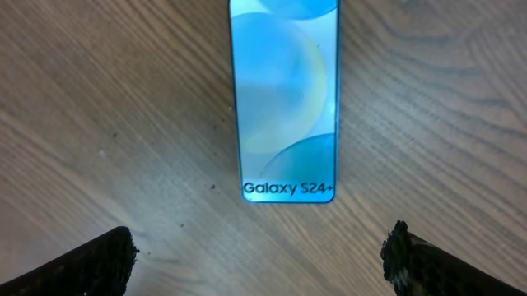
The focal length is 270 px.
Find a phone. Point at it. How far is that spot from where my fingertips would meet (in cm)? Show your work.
Where the fingertips would meet: pixel (261, 243), depth ≈ 9.5 cm
Phone: pixel (284, 31), depth ≈ 18.1 cm
Forward = object depth − fingertip depth = 18.1 − 9.5 = 8.6 cm
Right of the fingertips ≈ 1.5 cm
Down from the fingertips ≈ -11.3 cm
Distance = √(forward² + right² + down²) = √(8.6² + 1.5² + (-11.3)²) = 14.3 cm
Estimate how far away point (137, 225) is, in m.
0.245
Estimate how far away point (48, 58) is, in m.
0.212
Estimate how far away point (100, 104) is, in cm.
21.8
